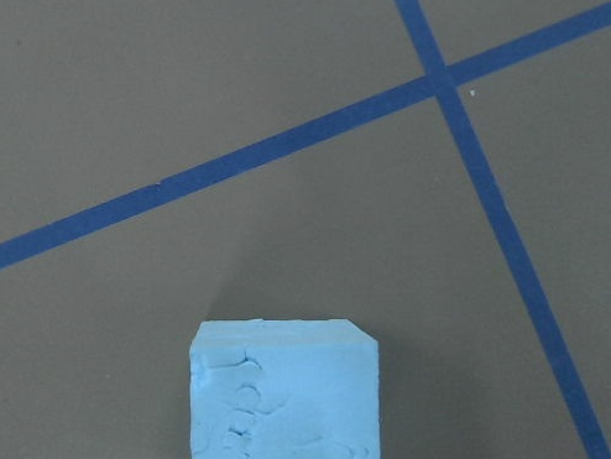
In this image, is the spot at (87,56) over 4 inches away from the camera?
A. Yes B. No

A

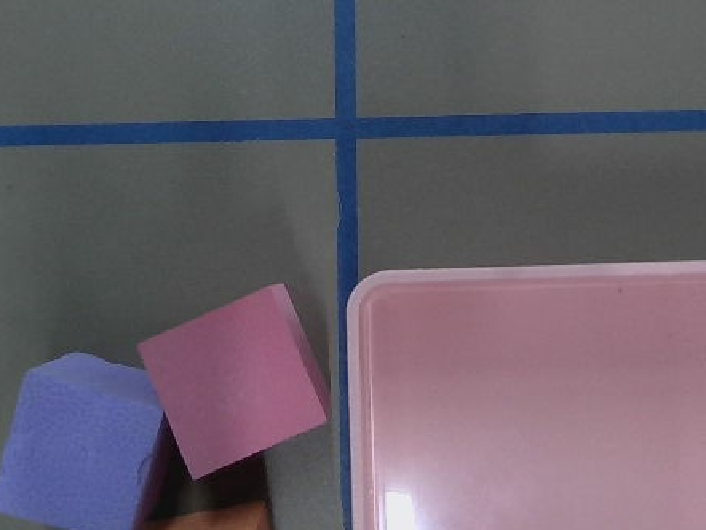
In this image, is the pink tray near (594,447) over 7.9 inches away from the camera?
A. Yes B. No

A

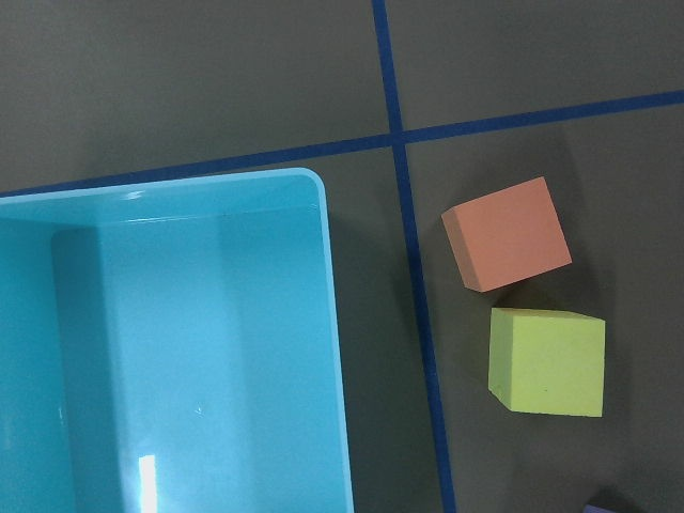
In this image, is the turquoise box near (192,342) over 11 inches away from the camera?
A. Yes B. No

A

